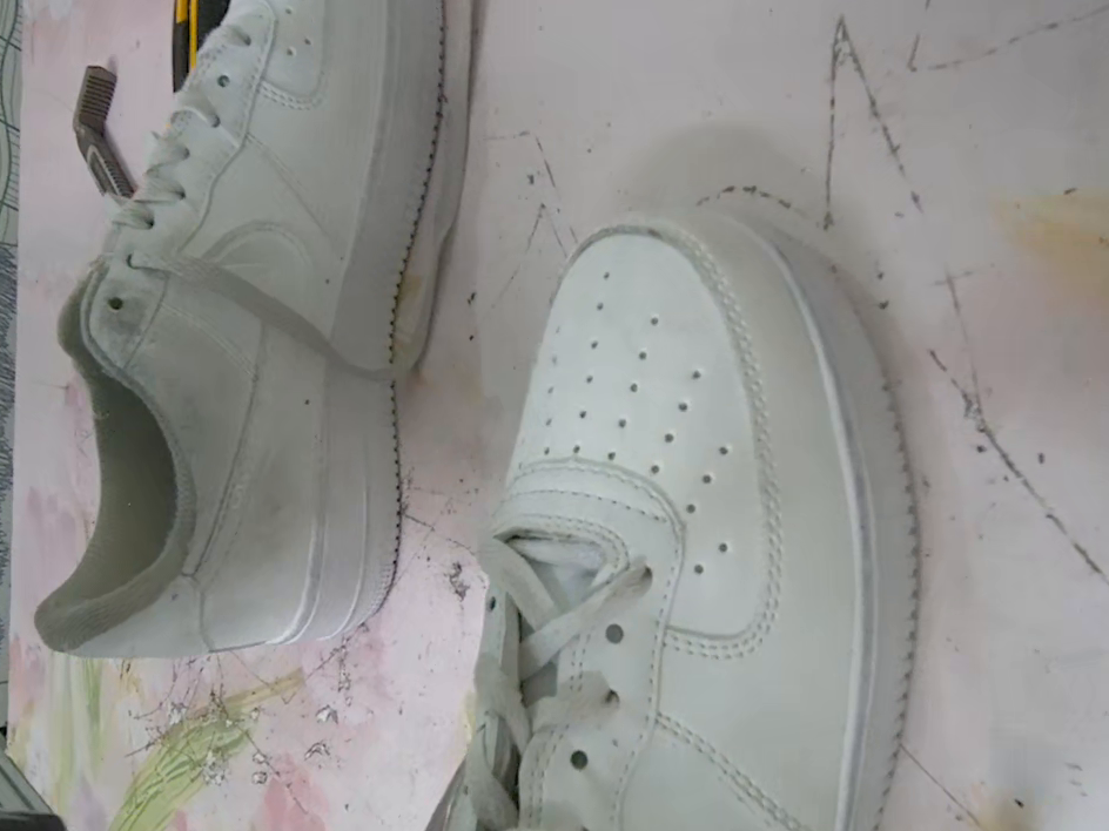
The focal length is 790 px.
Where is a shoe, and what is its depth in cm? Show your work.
Pixel: (224, 330)
Edge pixels: (106, 243), (403, 272)
Size in the image = √((403 − 106)² + (272 − 243)²) = 298 px
Real size ≈ 10.1 cm
Distance = focal length × real size ÷ size in the image = 790 × 10.1 ÷ 298 = 26.8 cm
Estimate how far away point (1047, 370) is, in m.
0.178
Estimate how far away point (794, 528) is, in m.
0.172
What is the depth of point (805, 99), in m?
0.213
